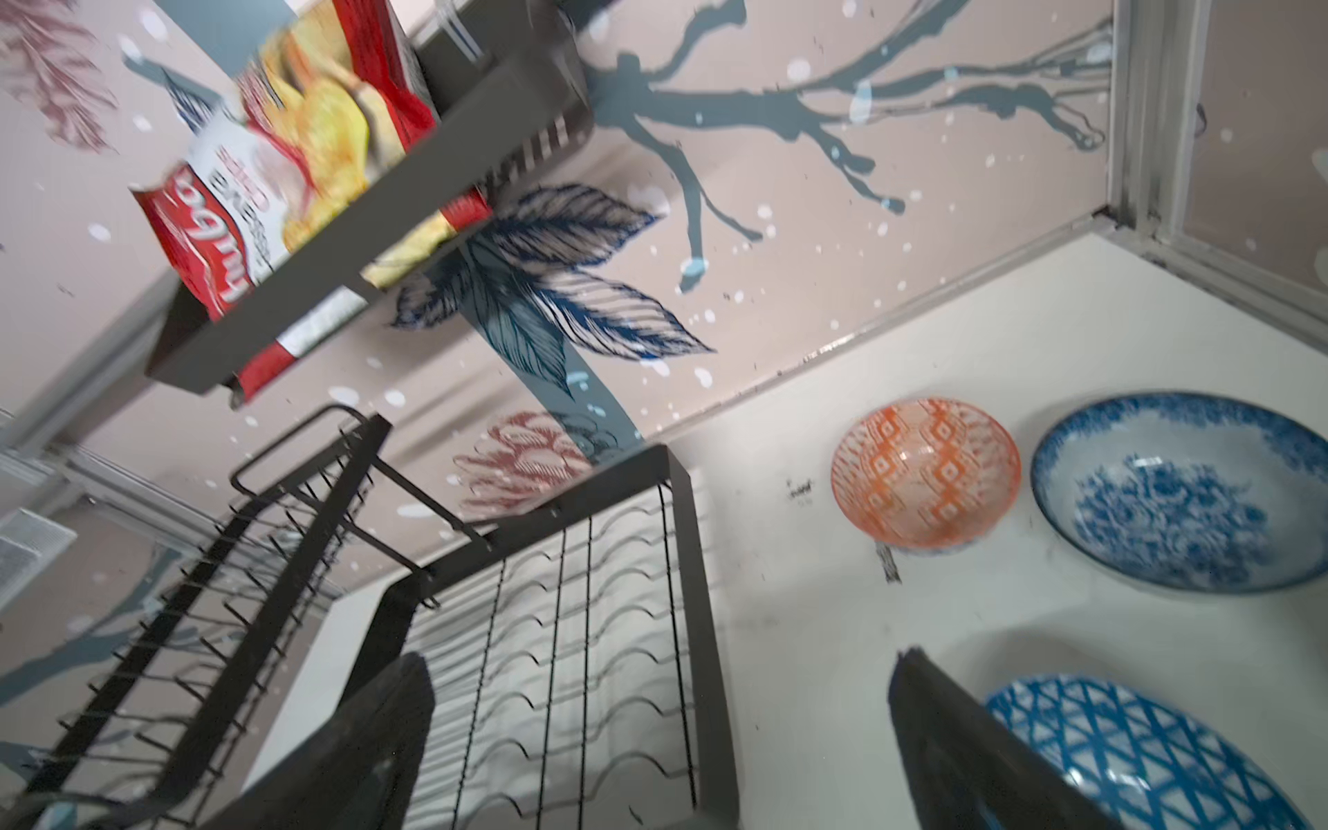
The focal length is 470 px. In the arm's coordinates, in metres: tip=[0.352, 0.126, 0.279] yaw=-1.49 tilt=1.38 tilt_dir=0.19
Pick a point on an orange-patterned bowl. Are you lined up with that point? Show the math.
Orange-patterned bowl: at (924, 471)
Going straight down, the gripper lands: below the picture
Offset right in the picture ≈ 0.101 m
Offset up in the picture ≈ 0.213 m
Picture right, in the arm's axes = (cos(yaw), sin(yaw)) = (cos(-1.49), sin(-1.49)) = (0.081, -0.997)
Picture up, in the arm's axes = (-sin(yaw), cos(yaw)) = (0.997, 0.081)
Move = offset right * picture right + offset up * picture up = 0.101 * (0.081, -0.997) + 0.213 * (0.997, 0.081) = (0.221, -0.083) m
Goal = tip + move = (0.352, 0.126) + (0.221, -0.083) = (0.573, 0.043) m
Length of the move = sqrt(0.221^2 + (-0.083)^2) = 0.236 m
Lined up (within 0.02 m)? 0.236 >= 0.02, so no
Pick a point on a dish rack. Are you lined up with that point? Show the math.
Dish rack: at (550, 624)
Going straight down, the gripper lands: below the picture
Offset right in the picture ≈ -0.261 m
Offset up in the picture ≈ 0.191 m
Picture right, in the arm's axes = (cos(yaw), sin(yaw)) = (cos(-1.49), sin(-1.49)) = (0.081, -0.997)
Picture up, in the arm's axes = (-sin(yaw), cos(yaw)) = (0.997, 0.081)
Move = offset right * picture right + offset up * picture up = -0.261 * (0.081, -0.997) + 0.191 * (0.997, 0.081) = (0.169, 0.276) m
Goal = tip + move = (0.352, 0.126) + (0.169, 0.276) = (0.521, 0.402) m
Length of the move = sqrt(0.169^2 + 0.276^2) = 0.324 m
Lined up (within 0.02 m)? 0.324 >= 0.02, so no
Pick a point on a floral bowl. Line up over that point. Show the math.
Floral bowl: at (1178, 482)
Going straight down, the gripper lands: below the picture
Offset right in the picture ≈ 0.219 m
Offset up in the picture ≈ 0.146 m
Picture right, in the arm's axes = (cos(yaw), sin(yaw)) = (cos(-1.49), sin(-1.49)) = (0.081, -0.997)
Picture up, in the arm's axes = (-sin(yaw), cos(yaw)) = (0.997, 0.081)
Move = offset right * picture right + offset up * picture up = 0.219 * (0.081, -0.997) + 0.146 * (0.997, 0.081) = (0.163, -0.207) m
Goal = tip + move = (0.352, 0.126) + (0.163, -0.207) = (0.515, -0.081) m
Length of the move = sqrt(0.163^2 + (-0.207)^2) = 0.263 m
Lined up to begin with (within 0.02 m)? 0.263 >= 0.02, so no
